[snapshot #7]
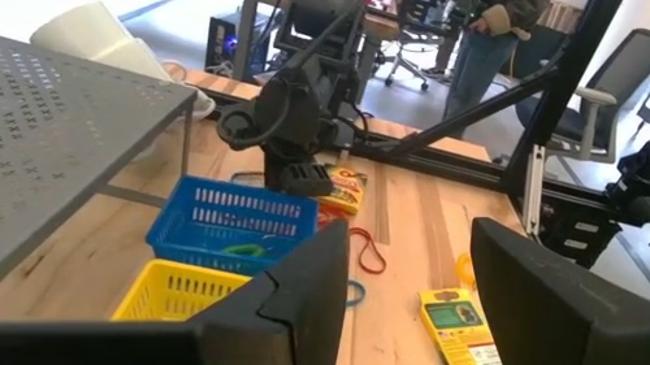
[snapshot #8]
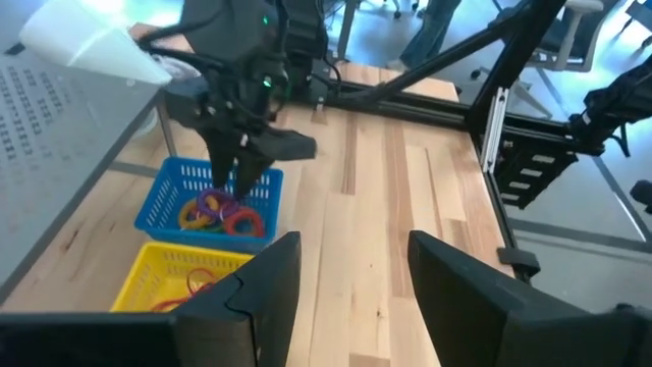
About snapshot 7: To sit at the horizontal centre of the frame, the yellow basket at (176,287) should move right.
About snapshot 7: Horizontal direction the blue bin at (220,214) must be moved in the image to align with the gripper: right.
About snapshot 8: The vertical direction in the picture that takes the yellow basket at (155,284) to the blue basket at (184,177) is up.
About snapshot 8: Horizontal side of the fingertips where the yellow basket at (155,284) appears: left
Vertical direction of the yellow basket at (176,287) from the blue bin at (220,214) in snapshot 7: down
